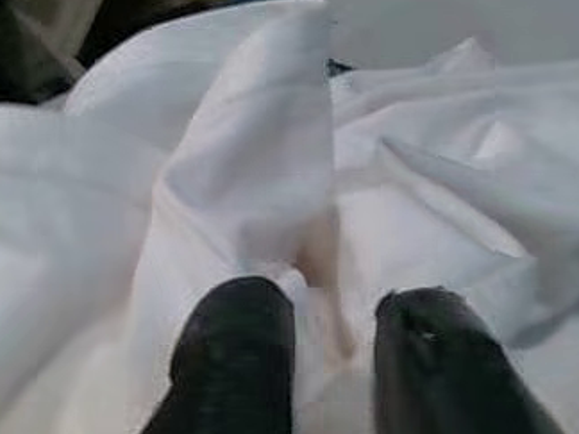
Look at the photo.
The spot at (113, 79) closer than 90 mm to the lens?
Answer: no
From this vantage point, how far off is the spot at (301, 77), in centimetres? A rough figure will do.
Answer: about 15 cm
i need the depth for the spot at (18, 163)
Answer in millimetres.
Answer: about 148 mm
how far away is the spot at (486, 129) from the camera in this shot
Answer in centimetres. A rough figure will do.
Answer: about 22 cm
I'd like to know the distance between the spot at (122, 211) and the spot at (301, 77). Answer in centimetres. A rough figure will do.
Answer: about 5 cm
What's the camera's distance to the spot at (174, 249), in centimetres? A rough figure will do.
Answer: about 12 cm
